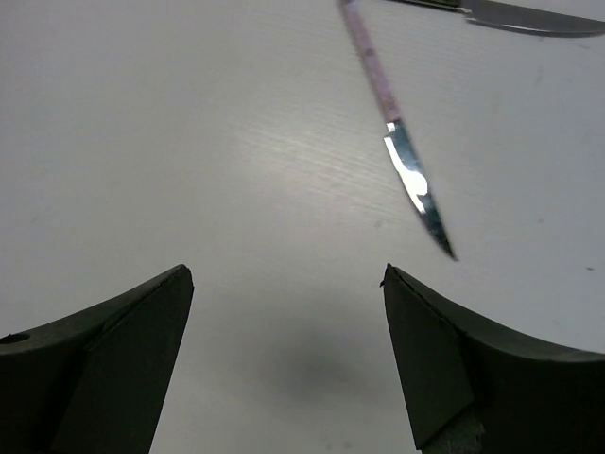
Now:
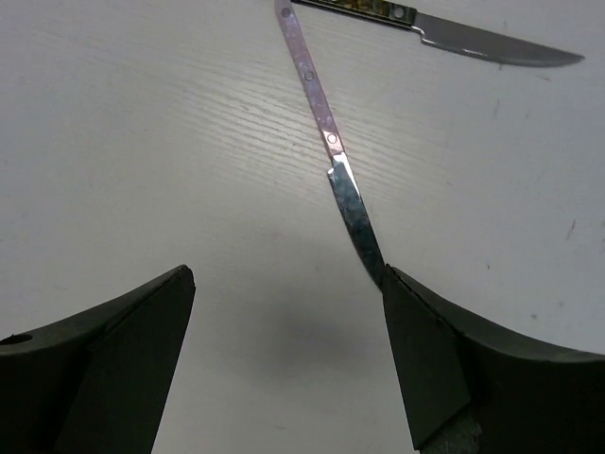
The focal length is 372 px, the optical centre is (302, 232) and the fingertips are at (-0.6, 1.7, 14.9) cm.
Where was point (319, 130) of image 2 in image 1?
[378, 102]
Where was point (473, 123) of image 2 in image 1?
[518, 90]
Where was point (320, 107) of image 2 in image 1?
[379, 80]
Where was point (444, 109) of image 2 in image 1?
[491, 78]
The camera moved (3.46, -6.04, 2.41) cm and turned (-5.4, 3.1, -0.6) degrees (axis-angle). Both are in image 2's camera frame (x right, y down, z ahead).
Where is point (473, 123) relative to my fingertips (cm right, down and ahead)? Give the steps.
Same point in image 1: (518, 90)
Lens distortion: small
Without the rotation = (518, 90) rotated by (5.4, -3.1, 0.6) degrees = (502, 55)
Parallax in y = 55 − 123 = -68 px
Pixels from centre = 55 − 232 = -177 px
Depth = (focal length × move down − pixels from centre × move ahead) / parallax = (372 × (-6.04) − (-177) × 2.41) / (-68) = (-2246.88 − (-426.57)) / (-68) = -1820.31 / (-68) = 26.8 cm
Right of the camera ≈ 12.4 cm
Down from the camera ≈ -8.0 cm
From the fingertips = (right, down, depth) − fingertips = (12.4, -8.0, 26.8) − (-0.6, 1.7, 14.9) = (13.0, -9.7, 11.9) cm
Would the fingertips close on that exact spot? no
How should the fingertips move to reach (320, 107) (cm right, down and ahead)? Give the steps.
Same point in image 1: (379, 80)
Lens distortion: small
Without the rotation = (379, 80) rotated by (5.4, -3.1, 0.6) degrees = (363, 40)
Parallax in y = 40 − 107 = -67 px
Pixels from centre = 40 − 232 = -192 px
Depth = (focal length × move down − pixels from centre × move ahead) / parallax = (372 × (-6.04) − (-192) × 2.41) / (-67) = (-2246.88 − (-462.72)) / (-67) = -1784.16 / (-67) = 26.6 cm
Right of the camera = (x − centre x) × depth / focal length = (320 − 302) × 26.6 / 372 = 1.3 cm
Down from the camera = (y − centre y) × depth / focal length = (107 − 232) × 26.6 / 372 = -8.9 cm
From the fingertips = (right, down, depth) − fingertips = (1.3, -8.9, 26.6) − (-0.6, 1.7, 14.9) = (1.9, -10.6, 11.7) cm
Would the fingertips close on that exact spot? no
